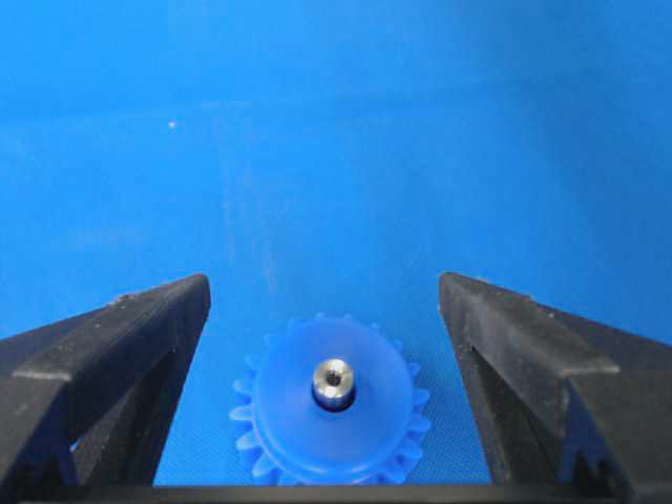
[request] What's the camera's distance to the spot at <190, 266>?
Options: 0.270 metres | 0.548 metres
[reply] 0.270 metres
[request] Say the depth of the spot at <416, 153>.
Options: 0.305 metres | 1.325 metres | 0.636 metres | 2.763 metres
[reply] 0.305 metres
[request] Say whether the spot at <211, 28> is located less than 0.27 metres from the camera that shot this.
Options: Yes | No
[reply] No
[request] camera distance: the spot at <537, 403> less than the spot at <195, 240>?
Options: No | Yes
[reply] Yes
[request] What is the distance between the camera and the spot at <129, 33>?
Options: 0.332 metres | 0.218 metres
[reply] 0.332 metres
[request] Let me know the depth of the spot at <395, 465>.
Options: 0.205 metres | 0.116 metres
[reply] 0.205 metres
